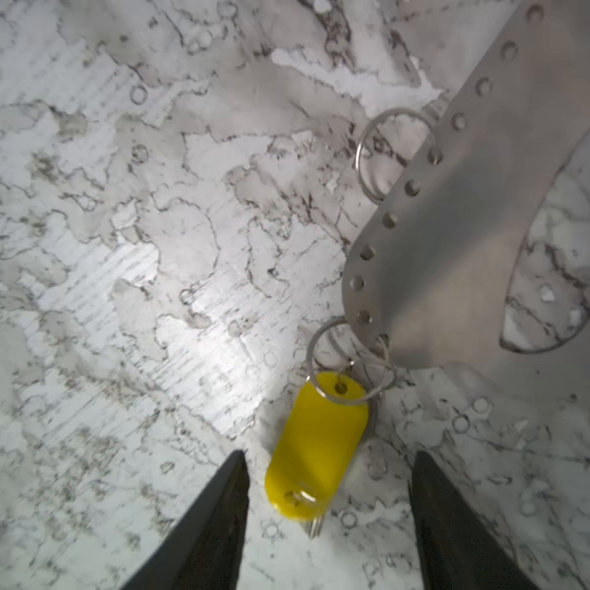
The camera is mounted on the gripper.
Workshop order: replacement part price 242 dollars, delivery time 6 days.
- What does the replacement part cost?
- 242 dollars
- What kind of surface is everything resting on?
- A pale, marble-patterned surface with grey and brownish veins.
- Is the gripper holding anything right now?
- No, its two dark fingers are apart and don't appear to be holding anything.
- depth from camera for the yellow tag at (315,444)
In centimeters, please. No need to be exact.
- 10 cm
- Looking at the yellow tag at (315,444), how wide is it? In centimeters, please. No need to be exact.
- 2 cm
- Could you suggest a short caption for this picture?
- Ringed metal plate and yellow piece on marble
